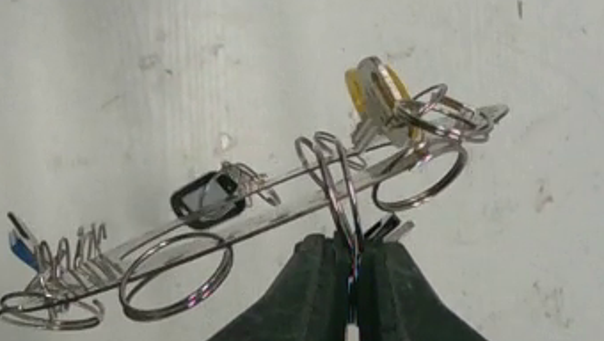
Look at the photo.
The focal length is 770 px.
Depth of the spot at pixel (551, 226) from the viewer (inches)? That's 19.3 in.
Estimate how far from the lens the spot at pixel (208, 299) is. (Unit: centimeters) Approximately 42.5 cm.
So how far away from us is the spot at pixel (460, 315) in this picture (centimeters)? The camera is 46.7 cm from the spot at pixel (460, 315).
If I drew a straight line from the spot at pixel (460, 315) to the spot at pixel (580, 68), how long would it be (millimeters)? Around 184 mm.
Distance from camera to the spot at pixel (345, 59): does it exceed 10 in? yes
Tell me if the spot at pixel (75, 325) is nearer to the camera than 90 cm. yes
